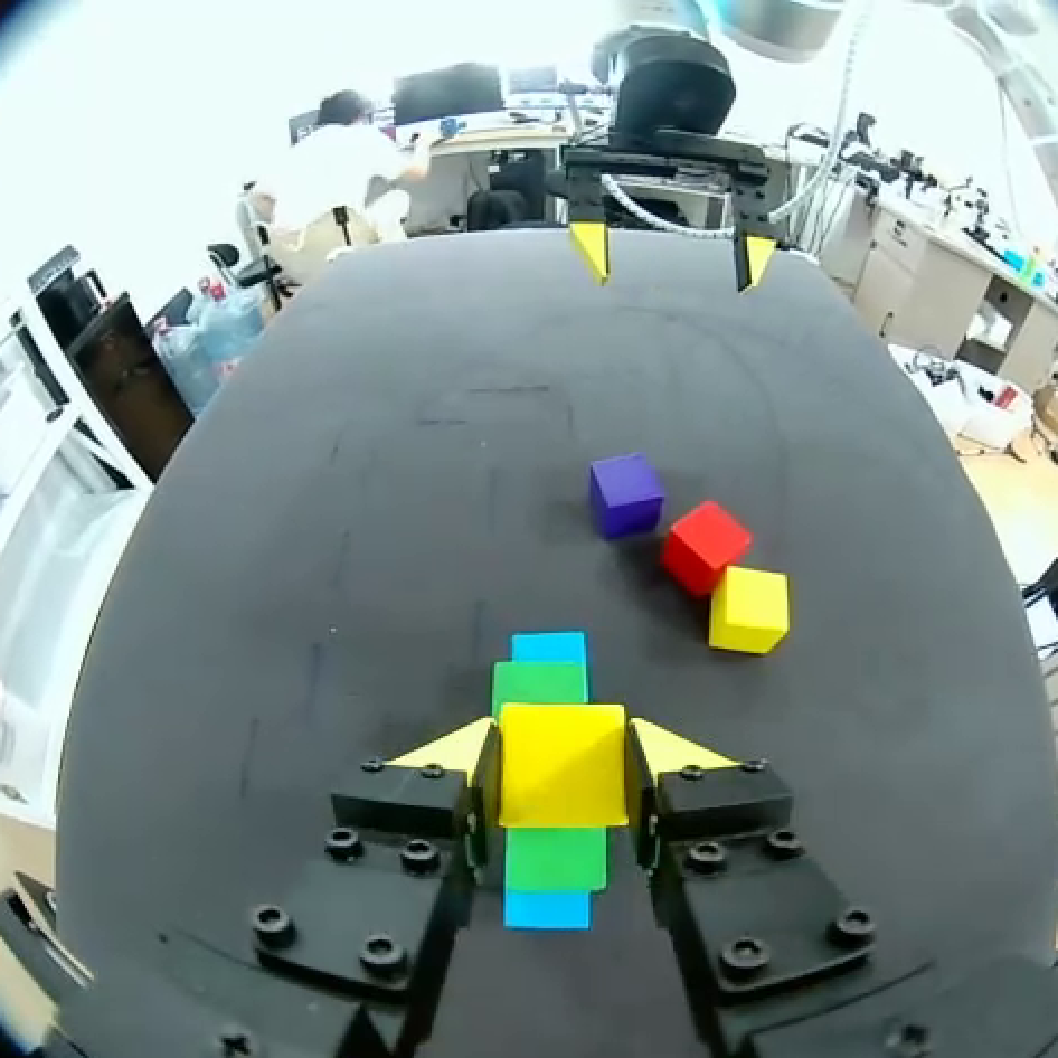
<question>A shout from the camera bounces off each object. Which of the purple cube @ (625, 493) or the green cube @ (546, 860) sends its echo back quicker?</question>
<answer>the green cube</answer>
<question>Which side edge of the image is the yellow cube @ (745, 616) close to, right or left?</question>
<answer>right</answer>
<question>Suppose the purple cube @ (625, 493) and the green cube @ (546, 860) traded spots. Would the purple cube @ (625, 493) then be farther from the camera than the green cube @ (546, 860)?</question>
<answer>no</answer>
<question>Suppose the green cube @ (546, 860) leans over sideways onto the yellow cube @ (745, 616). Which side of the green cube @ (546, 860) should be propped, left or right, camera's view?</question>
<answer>right</answer>
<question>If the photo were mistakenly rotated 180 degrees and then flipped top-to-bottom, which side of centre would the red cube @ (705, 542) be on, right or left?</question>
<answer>left</answer>
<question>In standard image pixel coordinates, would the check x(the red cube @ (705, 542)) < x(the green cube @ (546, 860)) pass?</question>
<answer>no</answer>
